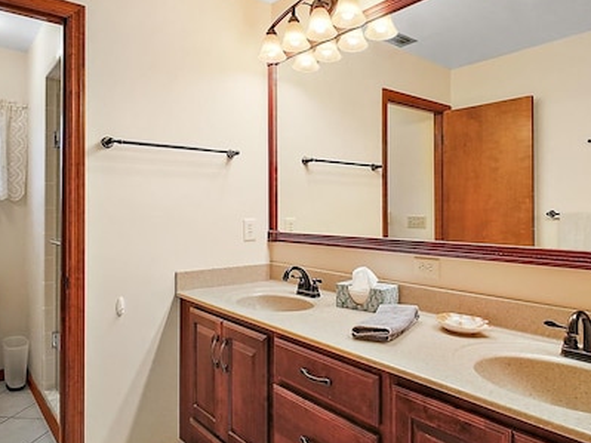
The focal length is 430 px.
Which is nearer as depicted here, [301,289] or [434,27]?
[434,27]

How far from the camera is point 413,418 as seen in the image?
1112 mm

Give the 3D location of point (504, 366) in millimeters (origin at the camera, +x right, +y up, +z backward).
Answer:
(600, -414, -1194)

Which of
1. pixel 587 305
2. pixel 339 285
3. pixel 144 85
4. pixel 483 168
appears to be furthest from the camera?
pixel 144 85

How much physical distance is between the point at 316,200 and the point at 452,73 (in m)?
1.01

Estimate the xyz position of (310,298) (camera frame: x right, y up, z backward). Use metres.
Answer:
(0.08, -0.36, -2.05)

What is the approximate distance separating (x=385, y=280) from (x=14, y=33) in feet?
10.0

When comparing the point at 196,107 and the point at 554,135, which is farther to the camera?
the point at 196,107

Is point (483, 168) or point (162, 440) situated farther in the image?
point (162, 440)

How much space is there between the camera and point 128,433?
7.17ft

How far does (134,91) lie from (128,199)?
1.71 feet

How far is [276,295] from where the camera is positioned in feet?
7.11

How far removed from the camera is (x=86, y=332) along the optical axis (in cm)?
207

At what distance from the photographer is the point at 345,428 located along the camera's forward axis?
1.30 metres

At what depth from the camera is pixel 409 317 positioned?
149 cm

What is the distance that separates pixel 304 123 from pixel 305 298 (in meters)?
0.99

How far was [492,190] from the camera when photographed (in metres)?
1.53

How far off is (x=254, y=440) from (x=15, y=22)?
2955mm

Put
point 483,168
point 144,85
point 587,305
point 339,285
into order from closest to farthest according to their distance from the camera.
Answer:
point 587,305 < point 483,168 < point 339,285 < point 144,85

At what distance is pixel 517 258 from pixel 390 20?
117 cm

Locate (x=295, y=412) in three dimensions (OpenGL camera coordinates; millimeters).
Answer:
(8, -650, -1509)

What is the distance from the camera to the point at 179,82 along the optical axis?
2.27 m

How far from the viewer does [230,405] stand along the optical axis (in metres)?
1.89
